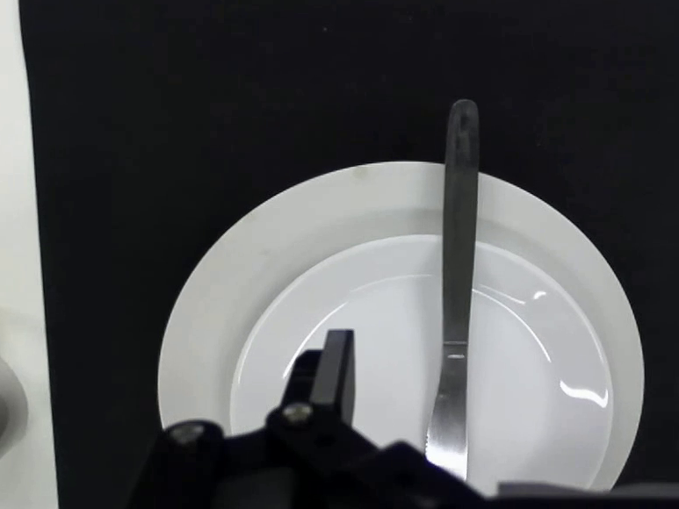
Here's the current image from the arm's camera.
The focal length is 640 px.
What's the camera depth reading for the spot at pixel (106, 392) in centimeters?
I'd say 34.7 centimeters.

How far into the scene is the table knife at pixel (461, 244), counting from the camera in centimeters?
27.6 centimeters from the camera.

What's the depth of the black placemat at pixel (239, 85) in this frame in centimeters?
Around 29.4 centimeters.

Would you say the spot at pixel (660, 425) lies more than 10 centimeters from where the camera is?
yes

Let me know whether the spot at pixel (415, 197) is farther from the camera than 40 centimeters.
no

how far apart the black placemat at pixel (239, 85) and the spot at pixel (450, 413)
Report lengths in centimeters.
approx 18.2 centimeters

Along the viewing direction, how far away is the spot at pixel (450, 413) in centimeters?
31.0 centimeters.

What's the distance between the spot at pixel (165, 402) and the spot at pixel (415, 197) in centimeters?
15.7 centimeters

